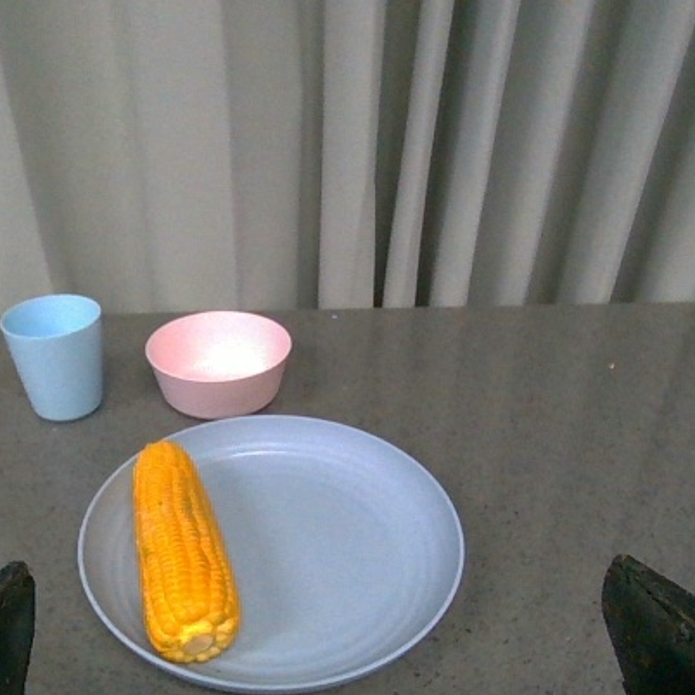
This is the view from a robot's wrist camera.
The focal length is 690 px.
Relative to my fingertips, how far to the side is the plate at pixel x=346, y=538, in meters?
0.044m to the right.
Robot, how far are your fingertips from the corn, in meters?
Distance is 0.268m.
How far does the arm still need to advance before the fingertips are even with the plate, in meters?
It's 0.255m.
